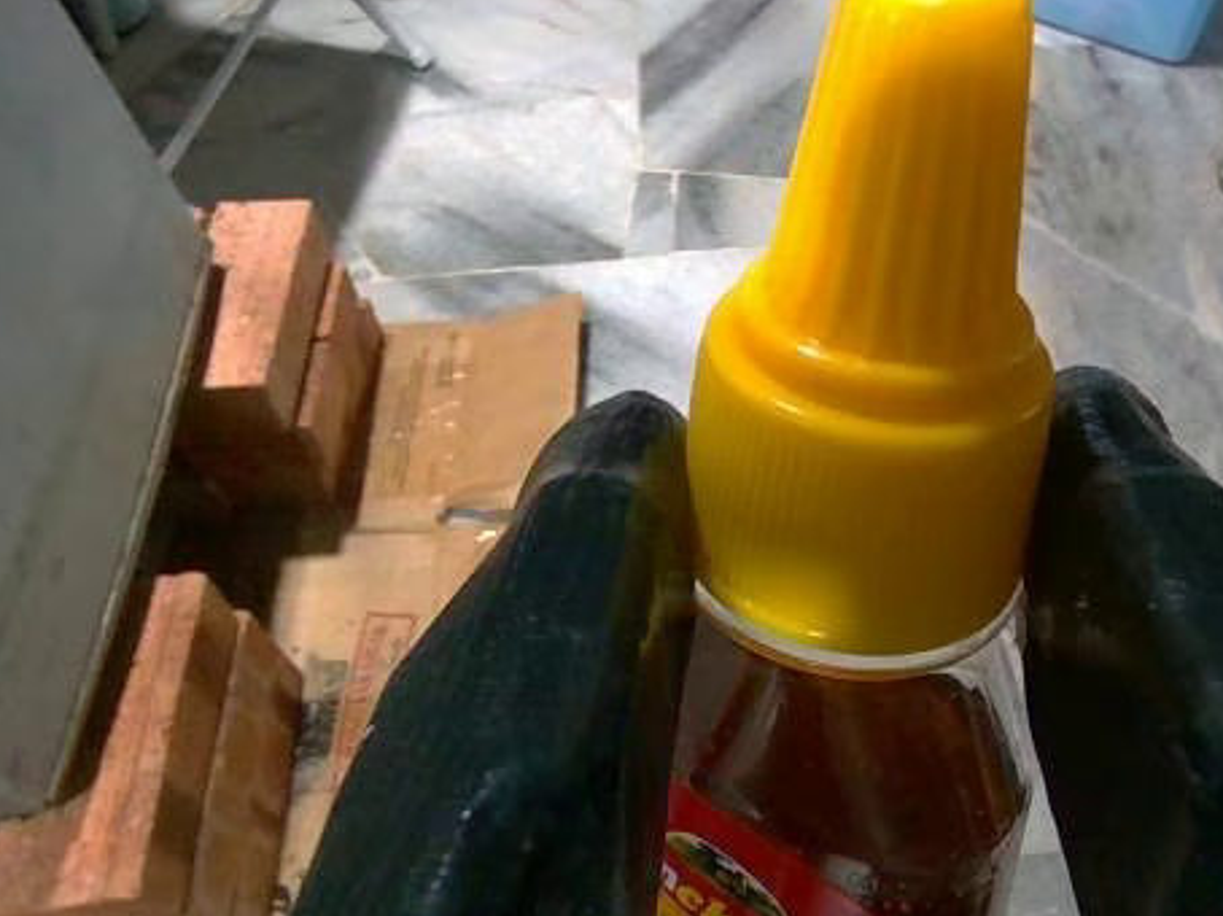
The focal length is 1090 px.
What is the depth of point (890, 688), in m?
0.08
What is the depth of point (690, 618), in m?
0.08
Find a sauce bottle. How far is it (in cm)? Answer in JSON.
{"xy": [871, 373], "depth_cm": 6.9}
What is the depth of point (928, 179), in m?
0.07
